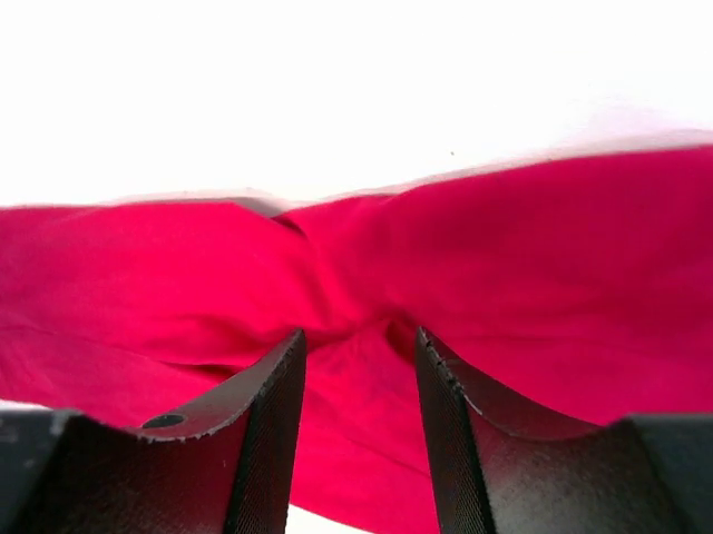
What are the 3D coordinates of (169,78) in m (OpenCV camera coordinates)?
(-0.094, -0.094, 0.209)

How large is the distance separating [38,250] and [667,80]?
0.383 metres

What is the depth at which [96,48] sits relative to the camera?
0.724ft

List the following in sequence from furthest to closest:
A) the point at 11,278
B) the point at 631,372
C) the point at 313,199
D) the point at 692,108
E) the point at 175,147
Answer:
the point at 11,278 > the point at 175,147 > the point at 313,199 > the point at 631,372 > the point at 692,108

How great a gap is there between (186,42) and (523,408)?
0.675ft

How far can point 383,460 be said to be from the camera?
0.252 metres

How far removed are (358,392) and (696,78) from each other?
18.4cm

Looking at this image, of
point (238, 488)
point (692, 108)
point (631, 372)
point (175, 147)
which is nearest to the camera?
point (238, 488)

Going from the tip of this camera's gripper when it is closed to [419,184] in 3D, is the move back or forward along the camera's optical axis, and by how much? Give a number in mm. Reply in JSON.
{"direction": "forward", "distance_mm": 29}

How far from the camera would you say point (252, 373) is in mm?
103

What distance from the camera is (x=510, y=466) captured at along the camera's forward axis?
0.053m

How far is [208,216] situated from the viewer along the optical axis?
227 mm

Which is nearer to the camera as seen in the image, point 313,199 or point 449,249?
point 449,249

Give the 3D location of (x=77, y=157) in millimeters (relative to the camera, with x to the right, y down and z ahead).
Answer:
(-174, -71, 262)

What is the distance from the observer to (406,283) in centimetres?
18.9

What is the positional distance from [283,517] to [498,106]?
144 mm

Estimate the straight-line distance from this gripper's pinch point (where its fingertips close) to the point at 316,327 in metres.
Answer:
0.079

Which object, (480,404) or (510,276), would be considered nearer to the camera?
(480,404)

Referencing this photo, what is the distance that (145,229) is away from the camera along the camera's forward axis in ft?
0.829

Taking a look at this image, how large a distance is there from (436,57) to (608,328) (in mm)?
120

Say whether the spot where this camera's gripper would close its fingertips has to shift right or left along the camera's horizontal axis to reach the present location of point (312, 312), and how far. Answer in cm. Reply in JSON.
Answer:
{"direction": "left", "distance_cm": 2.5}

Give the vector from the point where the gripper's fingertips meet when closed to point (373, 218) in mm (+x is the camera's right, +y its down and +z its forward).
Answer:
(5, -41, 33)

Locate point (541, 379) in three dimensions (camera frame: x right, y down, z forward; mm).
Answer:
(76, 46, 188)

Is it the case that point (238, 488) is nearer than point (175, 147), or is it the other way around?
point (238, 488)

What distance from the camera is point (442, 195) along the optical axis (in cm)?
17.0

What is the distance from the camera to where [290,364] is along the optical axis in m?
0.114

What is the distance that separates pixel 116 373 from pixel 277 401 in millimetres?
308
